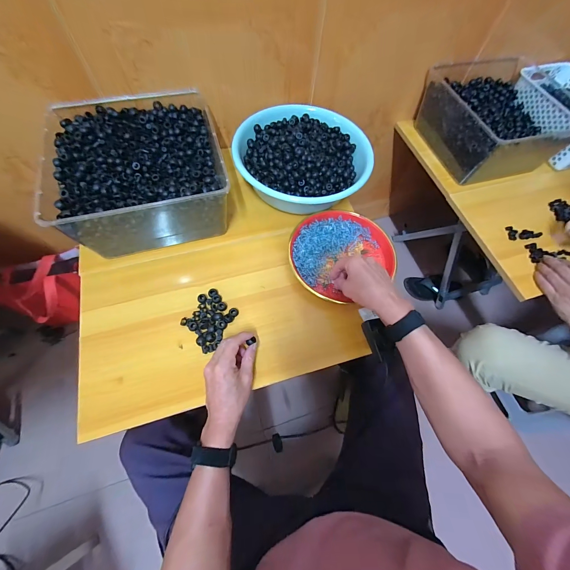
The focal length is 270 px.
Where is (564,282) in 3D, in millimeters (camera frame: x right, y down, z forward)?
(547, -4, 524)

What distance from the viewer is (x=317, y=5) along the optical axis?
0.492 metres

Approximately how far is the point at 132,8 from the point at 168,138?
18.8 cm

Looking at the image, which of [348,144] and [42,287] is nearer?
[348,144]

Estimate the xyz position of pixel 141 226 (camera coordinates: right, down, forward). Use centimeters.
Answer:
(-25.1, -10.2, 46.9)

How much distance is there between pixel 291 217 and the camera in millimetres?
614

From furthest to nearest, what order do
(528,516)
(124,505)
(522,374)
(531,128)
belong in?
(124,505) > (531,128) > (522,374) > (528,516)

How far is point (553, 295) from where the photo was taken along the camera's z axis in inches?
21.19

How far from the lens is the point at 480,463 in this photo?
1.036ft

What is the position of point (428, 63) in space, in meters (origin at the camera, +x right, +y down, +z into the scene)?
(0.345, -0.534, 0.646)

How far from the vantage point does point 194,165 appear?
543mm

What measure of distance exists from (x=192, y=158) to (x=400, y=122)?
0.582 metres

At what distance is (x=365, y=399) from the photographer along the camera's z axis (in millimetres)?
555

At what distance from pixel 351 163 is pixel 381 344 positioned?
418mm

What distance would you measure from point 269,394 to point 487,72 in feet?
3.595

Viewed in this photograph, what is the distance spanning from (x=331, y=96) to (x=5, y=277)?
91.8cm

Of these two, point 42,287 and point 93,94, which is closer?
point 93,94

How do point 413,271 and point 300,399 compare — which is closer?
point 300,399

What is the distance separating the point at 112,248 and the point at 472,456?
638 mm

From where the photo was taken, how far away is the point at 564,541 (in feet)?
0.673

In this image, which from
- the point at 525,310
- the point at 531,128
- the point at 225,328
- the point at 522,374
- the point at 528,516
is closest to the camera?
the point at 528,516

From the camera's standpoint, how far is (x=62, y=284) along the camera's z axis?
2.491ft

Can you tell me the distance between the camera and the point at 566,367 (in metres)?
0.524
